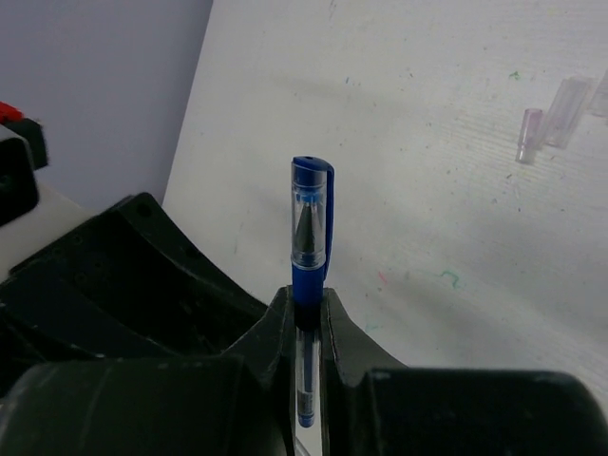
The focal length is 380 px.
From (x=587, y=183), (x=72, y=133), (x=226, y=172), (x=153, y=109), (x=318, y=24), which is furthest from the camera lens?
(x=153, y=109)

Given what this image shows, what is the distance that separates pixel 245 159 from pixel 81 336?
0.369m

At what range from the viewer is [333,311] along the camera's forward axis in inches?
4.41

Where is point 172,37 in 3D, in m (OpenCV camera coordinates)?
(-0.231, -0.326, 0.614)

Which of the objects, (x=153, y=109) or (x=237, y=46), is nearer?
(x=237, y=46)

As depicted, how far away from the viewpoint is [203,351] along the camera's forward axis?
19.0 cm

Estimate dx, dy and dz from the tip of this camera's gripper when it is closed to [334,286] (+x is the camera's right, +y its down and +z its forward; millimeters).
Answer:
(24, 32, 209)

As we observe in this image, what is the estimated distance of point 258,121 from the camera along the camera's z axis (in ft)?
1.548

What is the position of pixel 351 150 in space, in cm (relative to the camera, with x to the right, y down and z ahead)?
(3.8, -7.9, 35.5)

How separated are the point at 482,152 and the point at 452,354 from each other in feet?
0.483

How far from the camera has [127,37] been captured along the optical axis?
0.575 meters

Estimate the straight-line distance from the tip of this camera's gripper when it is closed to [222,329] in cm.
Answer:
6.1

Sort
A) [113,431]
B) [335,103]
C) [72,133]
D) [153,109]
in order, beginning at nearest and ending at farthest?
[113,431]
[335,103]
[72,133]
[153,109]

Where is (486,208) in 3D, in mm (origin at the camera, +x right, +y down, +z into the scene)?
(123, -18, 260)

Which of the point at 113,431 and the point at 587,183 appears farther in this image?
the point at 587,183

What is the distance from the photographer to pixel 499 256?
0.252 meters

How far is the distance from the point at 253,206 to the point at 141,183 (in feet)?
1.079

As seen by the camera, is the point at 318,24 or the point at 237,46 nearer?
the point at 318,24

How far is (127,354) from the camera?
14.8 cm

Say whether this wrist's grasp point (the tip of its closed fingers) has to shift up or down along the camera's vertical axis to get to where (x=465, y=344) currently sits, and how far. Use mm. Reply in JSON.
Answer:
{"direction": "down", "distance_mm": 61}

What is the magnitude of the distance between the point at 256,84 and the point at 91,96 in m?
0.289

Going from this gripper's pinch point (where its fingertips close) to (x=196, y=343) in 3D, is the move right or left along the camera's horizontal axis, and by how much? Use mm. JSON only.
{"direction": "left", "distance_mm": 57}

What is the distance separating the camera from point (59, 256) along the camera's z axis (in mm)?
164

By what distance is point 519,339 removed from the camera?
0.784ft

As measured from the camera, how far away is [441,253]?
0.282 meters

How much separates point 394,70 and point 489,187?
0.138 metres

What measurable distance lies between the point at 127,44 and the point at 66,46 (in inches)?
3.29
